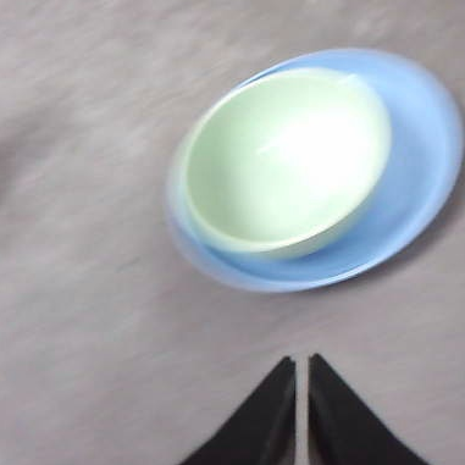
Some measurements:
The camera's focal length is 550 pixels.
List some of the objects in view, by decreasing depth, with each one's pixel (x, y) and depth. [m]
light green bowl: [282, 164], 0.402 m
blue plate: [422, 169], 0.376 m

